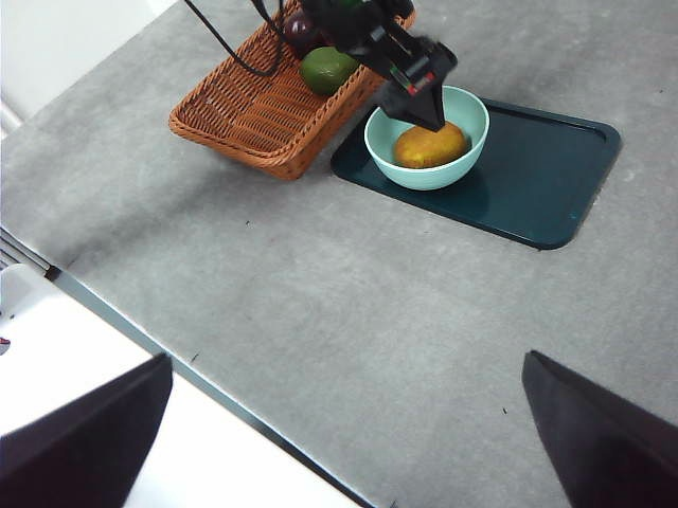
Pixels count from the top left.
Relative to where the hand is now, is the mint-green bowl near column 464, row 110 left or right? right
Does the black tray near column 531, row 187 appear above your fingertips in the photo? yes
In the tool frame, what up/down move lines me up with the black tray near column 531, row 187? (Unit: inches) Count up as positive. -1.5
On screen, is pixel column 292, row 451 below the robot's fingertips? yes
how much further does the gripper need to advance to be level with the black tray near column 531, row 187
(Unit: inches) 13.8
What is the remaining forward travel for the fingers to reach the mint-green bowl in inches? 15.8
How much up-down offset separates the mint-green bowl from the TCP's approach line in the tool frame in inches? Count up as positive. 1.2
